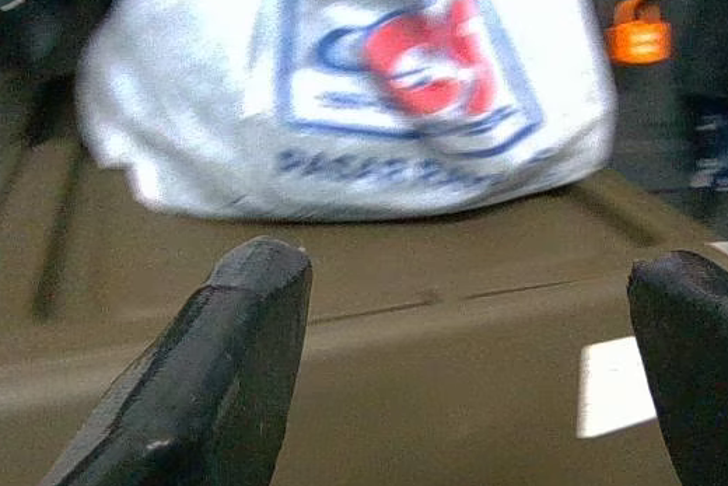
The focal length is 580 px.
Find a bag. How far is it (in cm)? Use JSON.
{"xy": [304, 65], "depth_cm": 29.6}
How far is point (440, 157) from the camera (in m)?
0.328
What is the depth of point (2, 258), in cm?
24.5
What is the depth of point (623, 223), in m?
0.372
